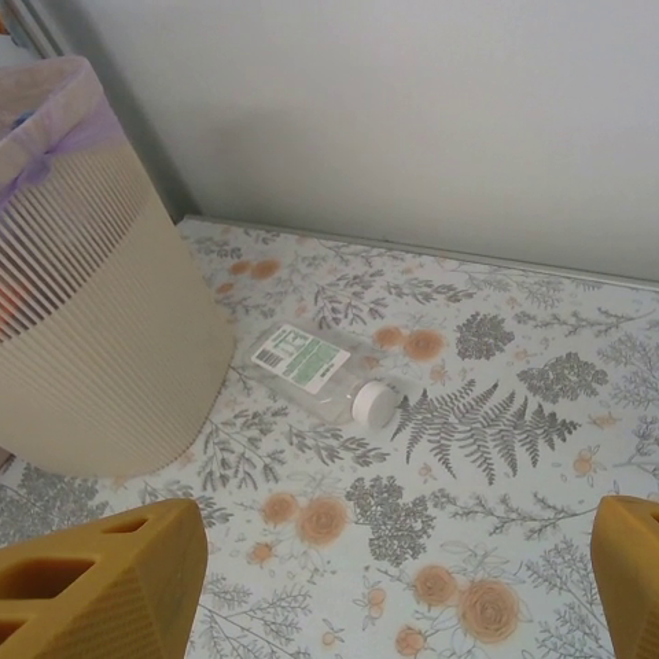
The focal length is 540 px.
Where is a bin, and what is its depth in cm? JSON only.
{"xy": [78, 316], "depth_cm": 39.9}
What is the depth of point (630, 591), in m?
0.08
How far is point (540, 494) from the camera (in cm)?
41.0
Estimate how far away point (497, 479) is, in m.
0.43
